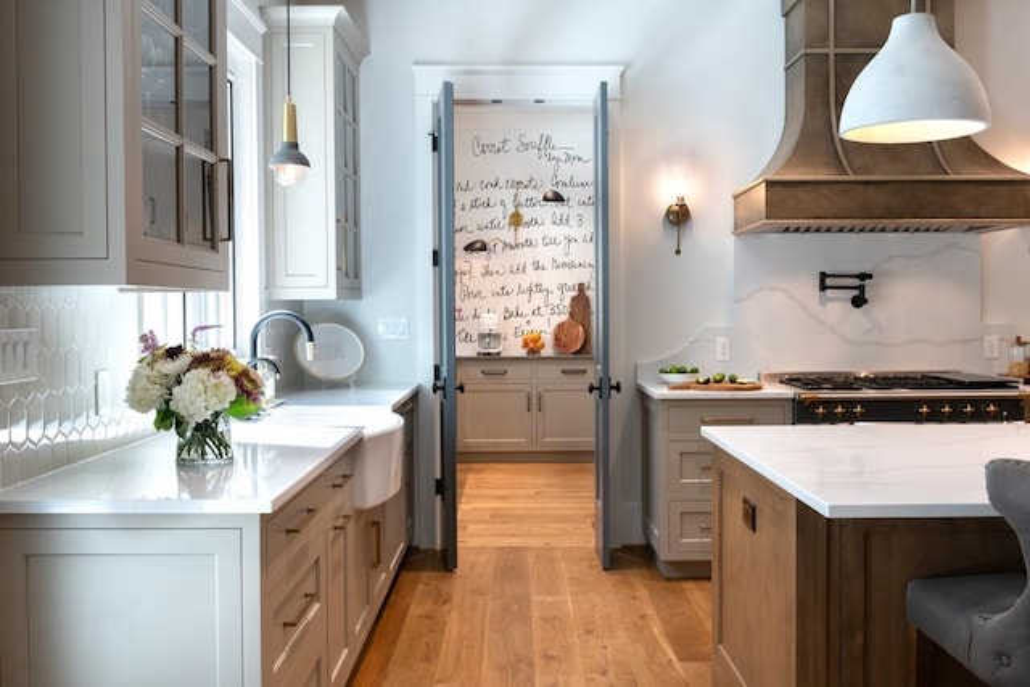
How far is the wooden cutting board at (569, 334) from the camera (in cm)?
664.5
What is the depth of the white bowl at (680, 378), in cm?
408.6
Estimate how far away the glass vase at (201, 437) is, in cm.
201.0
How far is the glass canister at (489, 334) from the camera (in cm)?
664.8
